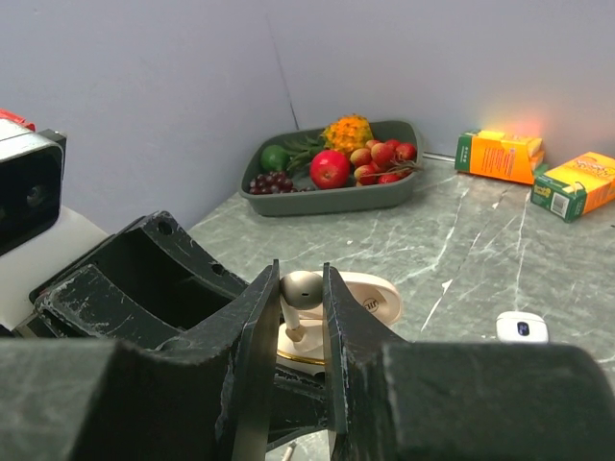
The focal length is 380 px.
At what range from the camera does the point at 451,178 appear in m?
0.72

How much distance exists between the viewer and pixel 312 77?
873 mm

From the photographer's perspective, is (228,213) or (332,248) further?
(228,213)

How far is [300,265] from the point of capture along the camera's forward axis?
62.6 centimetres

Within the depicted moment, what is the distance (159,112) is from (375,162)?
1.347 feet

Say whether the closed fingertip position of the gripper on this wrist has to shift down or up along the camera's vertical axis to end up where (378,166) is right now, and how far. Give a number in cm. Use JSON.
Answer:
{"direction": "up", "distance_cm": 13.2}

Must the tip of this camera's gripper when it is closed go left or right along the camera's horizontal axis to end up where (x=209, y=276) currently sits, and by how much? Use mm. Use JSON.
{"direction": "left", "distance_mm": 44}

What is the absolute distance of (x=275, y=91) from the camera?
2.989ft

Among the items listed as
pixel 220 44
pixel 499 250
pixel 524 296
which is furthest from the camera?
pixel 220 44

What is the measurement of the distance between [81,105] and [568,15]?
2.456ft

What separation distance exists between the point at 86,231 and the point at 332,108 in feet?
2.65

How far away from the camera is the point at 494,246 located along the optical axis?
56.8 centimetres

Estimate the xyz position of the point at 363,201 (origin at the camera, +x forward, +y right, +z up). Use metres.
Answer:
(0.672, 0.087, 0.048)

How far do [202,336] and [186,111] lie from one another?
0.75m

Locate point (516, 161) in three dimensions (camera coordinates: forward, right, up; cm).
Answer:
(64.2, 34.5, 11.4)

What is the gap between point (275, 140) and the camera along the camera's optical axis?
2.840ft

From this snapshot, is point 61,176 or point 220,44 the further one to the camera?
point 220,44

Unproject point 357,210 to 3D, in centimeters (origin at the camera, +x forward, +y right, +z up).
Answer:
(70.0, 8.0, 3.2)

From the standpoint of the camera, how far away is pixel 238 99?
834 mm

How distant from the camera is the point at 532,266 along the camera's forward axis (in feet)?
1.72

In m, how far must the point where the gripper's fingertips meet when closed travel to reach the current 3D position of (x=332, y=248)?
0.49

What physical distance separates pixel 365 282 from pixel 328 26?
757mm

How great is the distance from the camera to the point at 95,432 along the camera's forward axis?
30 mm

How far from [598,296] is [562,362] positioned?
0.55m

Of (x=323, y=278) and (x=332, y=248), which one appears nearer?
(x=323, y=278)

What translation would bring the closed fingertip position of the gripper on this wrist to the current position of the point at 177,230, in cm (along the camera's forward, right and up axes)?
(3.4, -6.1, 1.7)

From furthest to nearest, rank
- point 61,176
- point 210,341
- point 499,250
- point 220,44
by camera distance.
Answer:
point 220,44 > point 499,250 > point 61,176 > point 210,341
